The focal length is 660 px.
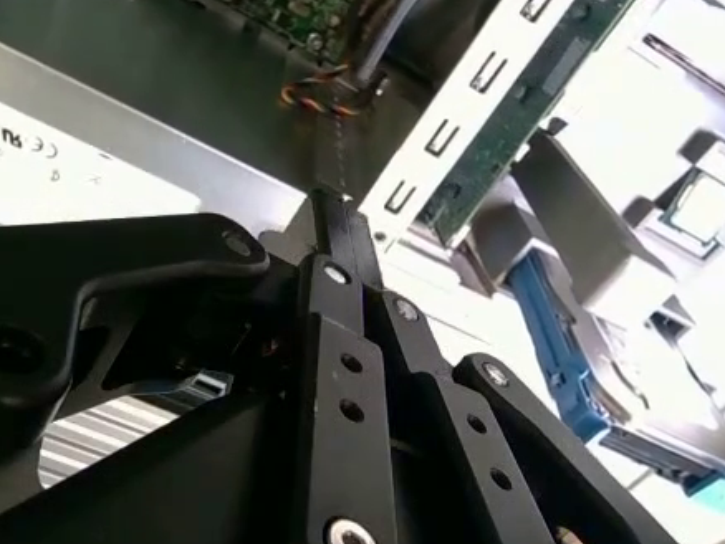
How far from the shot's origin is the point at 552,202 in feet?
1.079

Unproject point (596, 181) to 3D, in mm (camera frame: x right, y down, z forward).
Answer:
(134, -53, 387)

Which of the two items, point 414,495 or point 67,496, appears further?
point 414,495

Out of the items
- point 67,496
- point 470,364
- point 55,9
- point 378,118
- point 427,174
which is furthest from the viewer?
point 378,118

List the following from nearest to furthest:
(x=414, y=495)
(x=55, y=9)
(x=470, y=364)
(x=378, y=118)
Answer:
(x=414, y=495) → (x=470, y=364) → (x=55, y=9) → (x=378, y=118)

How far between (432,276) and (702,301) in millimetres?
253

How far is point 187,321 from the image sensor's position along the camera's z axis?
0.104 m

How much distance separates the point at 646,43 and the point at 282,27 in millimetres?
178

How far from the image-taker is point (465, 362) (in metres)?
0.118

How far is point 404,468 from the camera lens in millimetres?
90

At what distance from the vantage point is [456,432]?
89 millimetres

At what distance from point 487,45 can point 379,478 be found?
0.448ft

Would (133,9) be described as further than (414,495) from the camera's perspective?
Yes

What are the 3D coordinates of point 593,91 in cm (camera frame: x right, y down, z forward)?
(12.2, -9.6, 35.6)

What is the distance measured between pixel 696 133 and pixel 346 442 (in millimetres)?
364

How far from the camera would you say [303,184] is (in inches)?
8.64

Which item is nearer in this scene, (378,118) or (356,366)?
(356,366)

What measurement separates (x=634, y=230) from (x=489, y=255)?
0.086 metres

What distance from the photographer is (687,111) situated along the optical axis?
366 mm

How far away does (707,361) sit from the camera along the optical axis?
481mm

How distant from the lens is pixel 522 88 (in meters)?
0.302

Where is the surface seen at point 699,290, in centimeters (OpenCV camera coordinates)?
(21.8, 1.1, 44.5)
